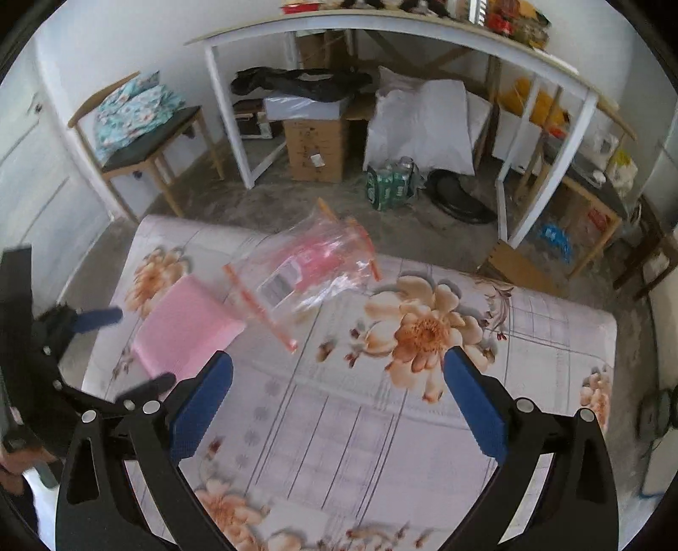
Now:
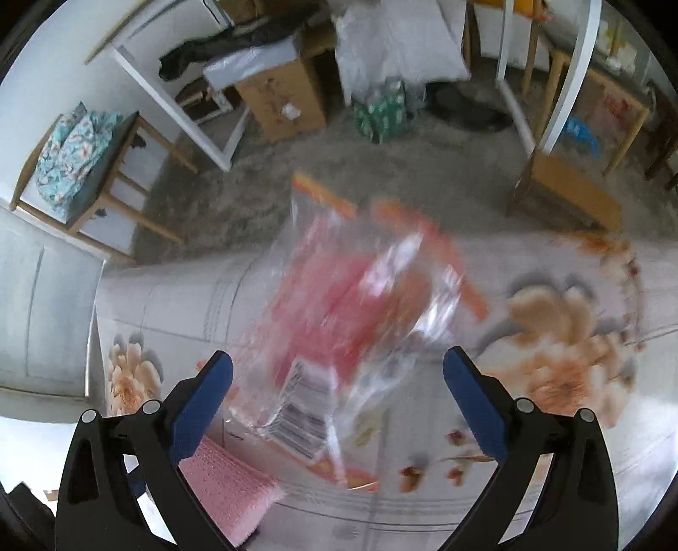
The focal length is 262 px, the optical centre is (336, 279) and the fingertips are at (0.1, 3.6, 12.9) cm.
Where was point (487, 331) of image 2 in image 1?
[381, 285]
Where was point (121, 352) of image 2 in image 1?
[161, 254]
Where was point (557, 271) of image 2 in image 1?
[436, 275]
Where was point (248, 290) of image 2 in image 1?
[268, 242]
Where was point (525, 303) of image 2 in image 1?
[409, 281]
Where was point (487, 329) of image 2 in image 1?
[381, 285]
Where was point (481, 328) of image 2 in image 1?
[377, 283]
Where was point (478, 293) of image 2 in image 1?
[377, 268]
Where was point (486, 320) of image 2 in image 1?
[381, 280]
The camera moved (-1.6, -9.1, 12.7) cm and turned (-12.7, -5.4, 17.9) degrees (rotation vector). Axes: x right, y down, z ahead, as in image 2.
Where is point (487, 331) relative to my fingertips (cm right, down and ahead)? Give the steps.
Match in image 1: (381, 285)
Lens distortion: large, but it has little effect on this depth
Without the rotation = (381, 285) rotated by (12.7, 5.4, -17.9) degrees = (398, 208)
Disparity in y = 208 - 331 = -123 px
Pixels from centre = 208 - 279 = -71 px
Depth = (focal length * move down - pixels from centre * move ahead) / disparity = (262 * (-9.1) - (-71) * 12.7) / (-123) = (-2384.2 - (-901.7)) / (-123) = -1482.5 / (-123) = 12.1 cm
Right of the camera ~ 8.1 cm
Down from the camera ~ 2.7 cm
Offset = (right, down, depth) - fingertips = (8.1, 2.7, 12.1) - (0.1, 3.6, 12.9) = (8.0, -0.9, -0.8) cm
Between the fingers? no
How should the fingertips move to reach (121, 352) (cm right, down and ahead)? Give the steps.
Match in image 1: (161, 254)
Lens distortion: too large to triangulate
Estimated depth ~ 17.7 cm
Right of the camera ~ -20.2 cm
Down from the camera ~ 6.8 cm
Offset = (right, down, depth) - fingertips = (-20.2, 6.8, 17.7) - (0.1, 3.6, 12.9) = (-20.3, 3.2, 4.8) cm
Between the fingers? no
